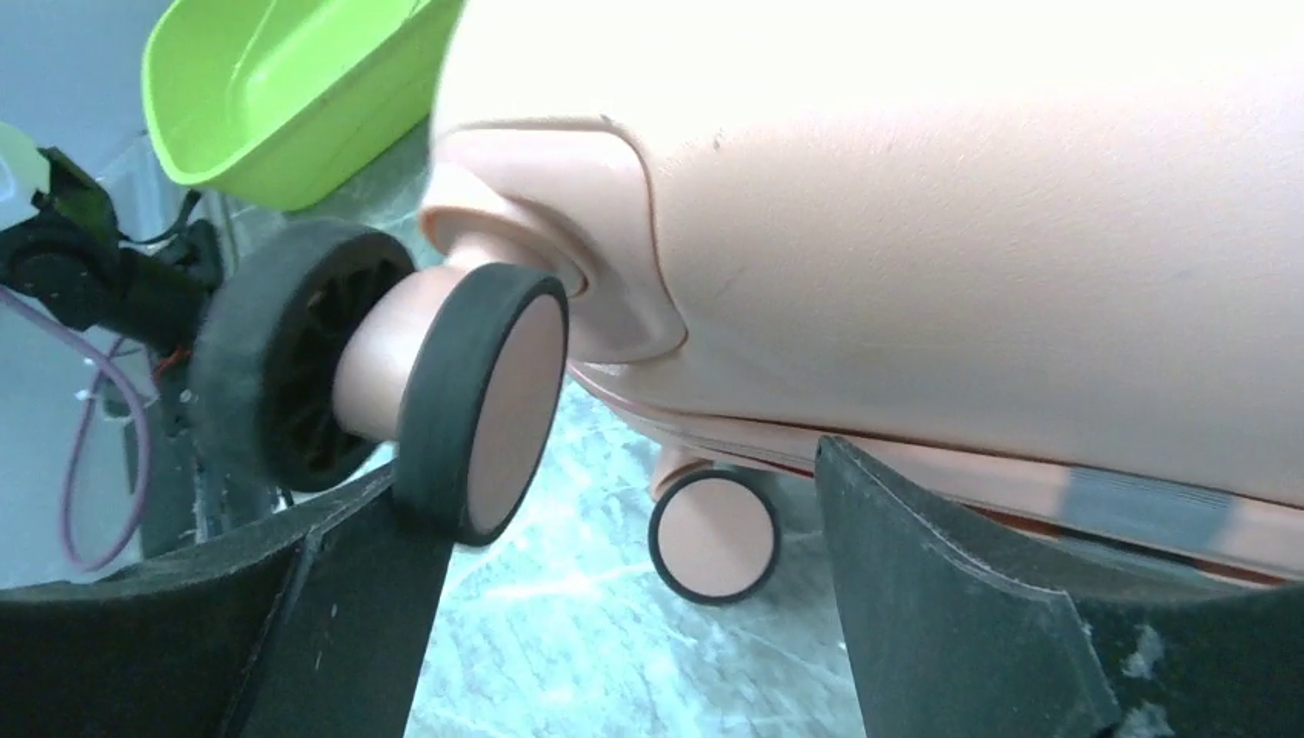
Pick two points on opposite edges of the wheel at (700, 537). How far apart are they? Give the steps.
Real span ≈ 5.4 cm
Edges: (649, 537), (780, 537)
Span in pixels = 780 − 649 = 131 px
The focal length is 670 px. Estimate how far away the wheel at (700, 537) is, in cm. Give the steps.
Depth = focal length × real span ÷ span in pixels = 670 × 5.4 ÷ 131 = 27.6 cm
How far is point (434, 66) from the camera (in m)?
0.48
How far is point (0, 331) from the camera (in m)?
0.64
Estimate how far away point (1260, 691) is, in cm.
4.2
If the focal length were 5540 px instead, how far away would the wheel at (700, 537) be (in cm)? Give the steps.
Depth = focal length × real span ÷ span in pixels = 5540 × 5.4 ÷ 131 = 228.4 cm
